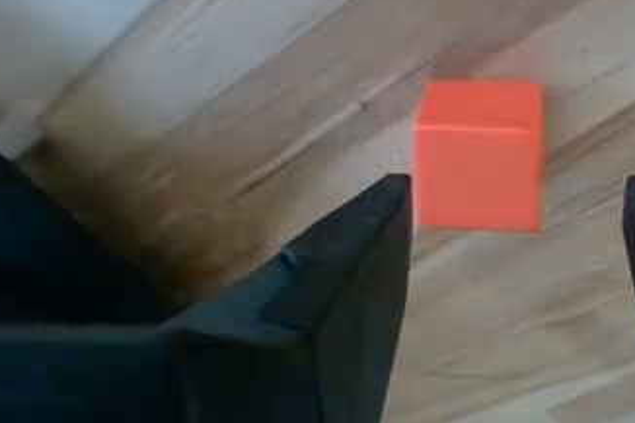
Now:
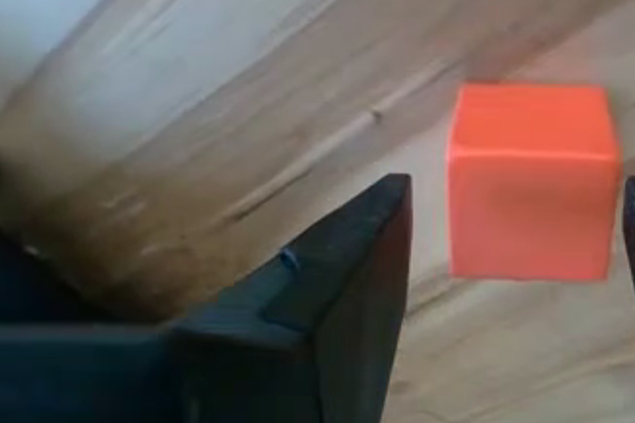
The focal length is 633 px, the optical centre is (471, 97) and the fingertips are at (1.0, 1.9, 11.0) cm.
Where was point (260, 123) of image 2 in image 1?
[269, 110]
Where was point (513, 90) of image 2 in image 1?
[469, 84]
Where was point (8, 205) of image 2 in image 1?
[59, 177]
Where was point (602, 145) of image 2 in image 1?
[533, 122]
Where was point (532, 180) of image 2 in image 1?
[479, 147]
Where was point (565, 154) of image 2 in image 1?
[504, 128]
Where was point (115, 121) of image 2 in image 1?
[152, 107]
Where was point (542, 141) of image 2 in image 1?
[487, 119]
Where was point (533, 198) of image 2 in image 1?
[481, 161]
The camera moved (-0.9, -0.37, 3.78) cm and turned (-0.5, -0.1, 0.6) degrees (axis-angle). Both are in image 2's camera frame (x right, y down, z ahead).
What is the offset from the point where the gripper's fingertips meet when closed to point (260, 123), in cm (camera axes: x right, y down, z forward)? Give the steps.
Same point in image 1: (269, 110)
Lens distortion: small, but the point shifts too little to triangulate reliably
Estimated depth ≈ 15.7 cm
Right of the camera = (x − centre x) × depth ÷ focal length = (260 − 471) × 15.7 ÷ 633 = -5.2 cm
Down from the camera = (y − centre y) × depth ÷ focal length = (123 − 97) × 15.7 ÷ 633 = 0.6 cm
From the fingertips = (right, down, depth) − fingertips = (-5.2, 0.6, 15.7) − (1.0, 1.9, 11.0) = (-6.2, -1.3, 4.7) cm
Between the fingers? no
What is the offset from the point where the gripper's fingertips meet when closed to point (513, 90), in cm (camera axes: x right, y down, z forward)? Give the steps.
Same point in image 1: (469, 84)
Lens distortion: small
With the camera's turn undone = (469, 84) rotated by (0.5, 0.1, -0.6) degrees = (470, 78)
Disparity in x = 470 − 513 = -43 px
Pixels from centre = 470 − 471 = -1 px
Depth = (focal length × move right − pixels from centre × move ahead) ÷ disparity = (633 × (-0.9) − (-1) × 3.78) ÷ (-43) = (-569.7 − (-3.78)) ÷ (-43) = -565.92 ÷ (-43) = 13.2 cm
Right of the camera = (x − centre x) × depth ÷ focal length = (513 − 471) × 13.2 ÷ 633 = 0.9 cm
Down from the camera = (y − centre y) × depth ÷ focal length = (90 − 97) × 13.2 ÷ 633 = -0.1 cm
From the fingertips = (right, down, depth) − fingertips = (0.9, -0.1, 13.2) − (1.0, 1.9, 11.0) = (-0.1, -2.0, 2.2) cm
Between the fingers? no
